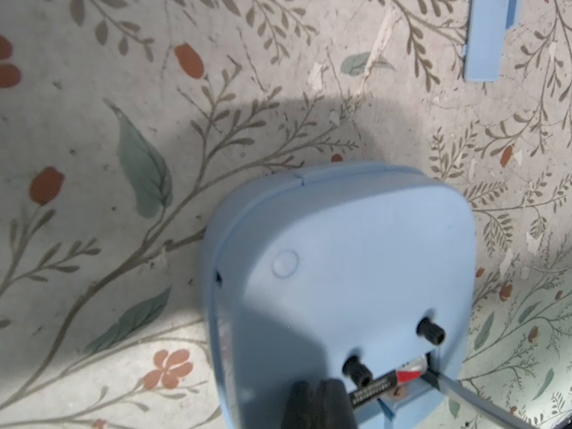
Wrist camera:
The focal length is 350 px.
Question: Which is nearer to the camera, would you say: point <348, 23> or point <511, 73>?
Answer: point <348, 23>

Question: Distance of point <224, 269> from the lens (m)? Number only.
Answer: 0.089

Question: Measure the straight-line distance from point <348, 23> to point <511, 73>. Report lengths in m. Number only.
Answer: 0.093

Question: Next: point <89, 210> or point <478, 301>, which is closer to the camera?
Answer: point <89, 210>

